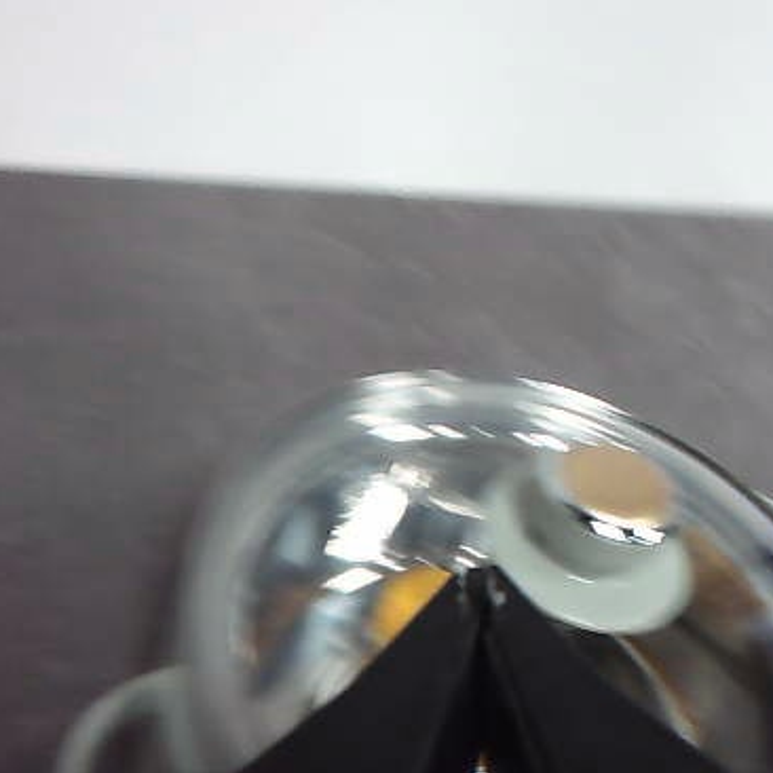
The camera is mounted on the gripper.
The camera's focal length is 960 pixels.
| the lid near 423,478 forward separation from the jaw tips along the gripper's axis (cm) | 26 |
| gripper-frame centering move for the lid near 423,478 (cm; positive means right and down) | [-2, 10] |
